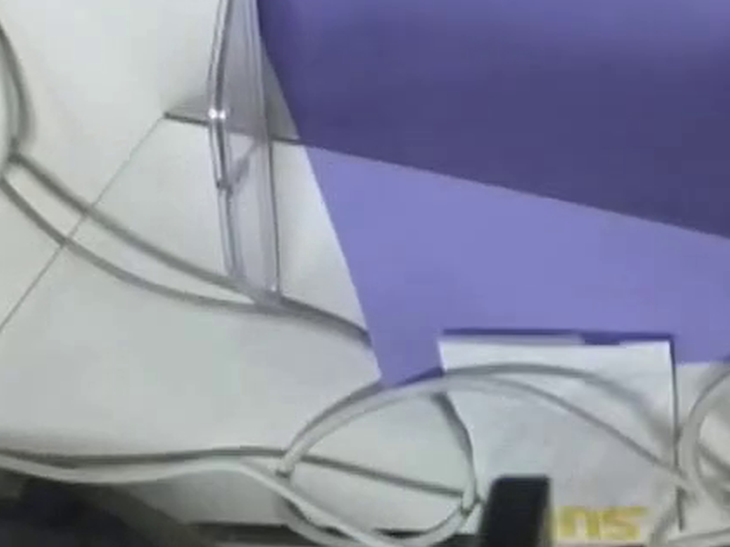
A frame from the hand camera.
1. Let me know whether point [658, 150] is farther from the camera than 76 cm.
Nope.
2. Could you work out the distance between point [658, 150] and point [570, 389], in cm? Number only.
15.3
3. What is the true 3D distance from point [639, 385] to point [585, 527], in cm? Number only.
11.5
4. Camera-to-point [104, 133] range, in cm? Number only.
67.8
5. Find the distance between point [570, 389] and the camera. Use cm. Number only.
67.8
6. Quick sanity check: point [639, 385] more than 100 cm out from the camera?
Nope.
7. Can you tell how far point [159, 88] is from the camera, in cm? Number only.
65.3
8. Please tell me the depth of point [585, 527] as seen from the camera. Use cm. Number only.
73.3
